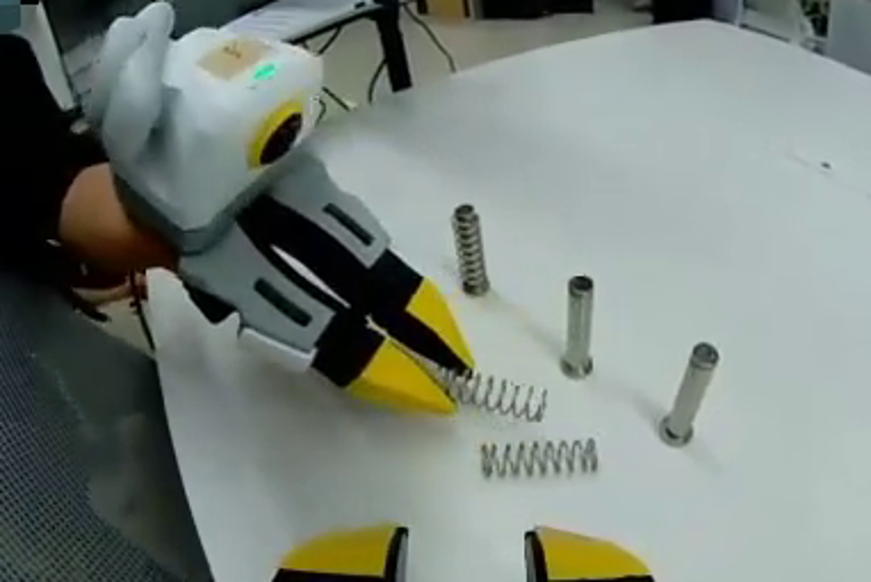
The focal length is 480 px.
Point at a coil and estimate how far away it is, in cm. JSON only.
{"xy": [491, 393], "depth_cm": 24.5}
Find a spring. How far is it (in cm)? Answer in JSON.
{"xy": [536, 459], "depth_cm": 21.5}
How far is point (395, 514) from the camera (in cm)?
20.6
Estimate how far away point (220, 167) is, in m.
0.14
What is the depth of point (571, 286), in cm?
20.9
